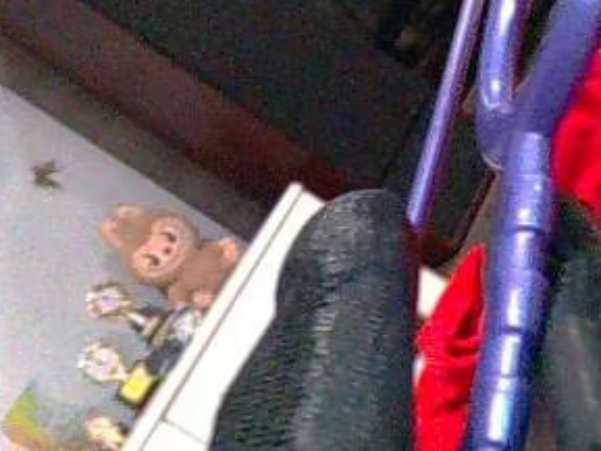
camera depth of the point at [577, 362]: 7 centimetres
the point at [583, 40]/the point at [213, 331] closer to camera: the point at [583, 40]
closer to viewer the point at [510, 246] vs the point at [200, 325]: the point at [510, 246]
the point at [213, 331] distance from the point at [577, 362]: 104 centimetres
